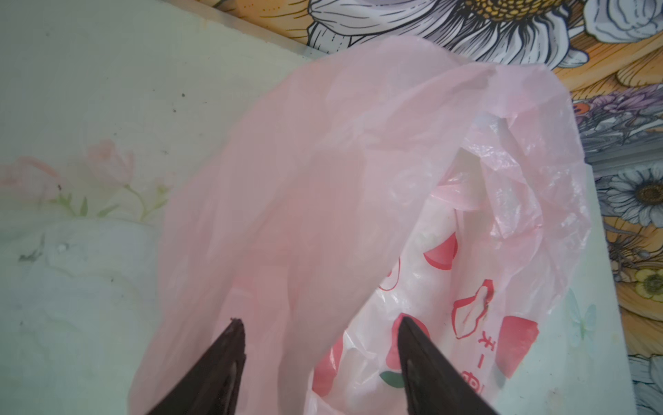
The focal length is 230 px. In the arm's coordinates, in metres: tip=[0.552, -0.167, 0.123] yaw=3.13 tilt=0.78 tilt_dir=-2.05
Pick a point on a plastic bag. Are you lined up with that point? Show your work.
Plastic bag: at (475, 215)
Spot straight below the gripper: (269, 296)
Offset right in the picture ≈ 0.244 m
Offset up in the picture ≈ 0.072 m
Picture right, in the arm's axes = (cos(yaw), sin(yaw)) = (cos(3.13), sin(3.13)) = (-1.000, 0.012)
Picture up, in the arm's axes = (-sin(yaw), cos(yaw)) = (-0.012, -1.000)
Move = offset right × picture right + offset up × picture up = 0.244 × (-1.000, 0.012) + 0.072 × (-0.012, -1.000) = (-0.245, -0.069) m
Goal = tip + move = (0.552, -0.167) + (-0.245, -0.069) = (0.307, -0.236) m
Distance to move = √((-0.245)² + (-0.069)²) = 0.255 m
Lined up (within 0.02 m)? 0.255 ≥ 0.02, so no
